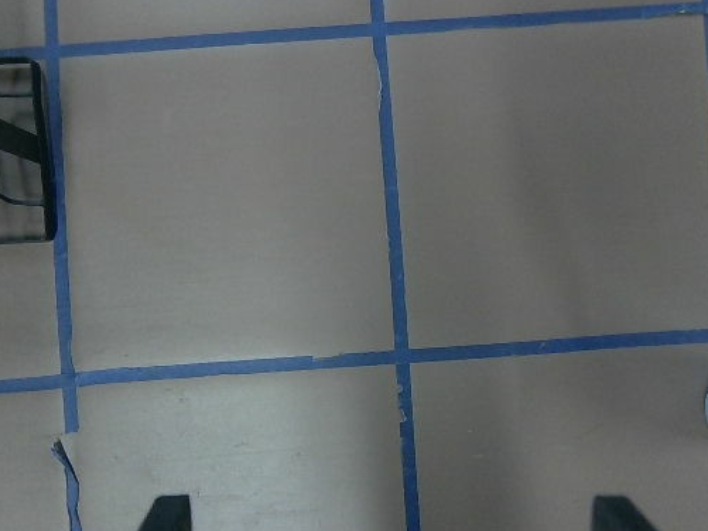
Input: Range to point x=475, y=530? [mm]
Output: 468
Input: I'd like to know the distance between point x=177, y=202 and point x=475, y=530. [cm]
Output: 31.9
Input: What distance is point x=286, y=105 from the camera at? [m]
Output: 0.479
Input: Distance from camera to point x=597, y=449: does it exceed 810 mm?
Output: no
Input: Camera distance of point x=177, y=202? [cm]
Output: 47.4
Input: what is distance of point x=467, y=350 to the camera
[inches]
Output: 18.7
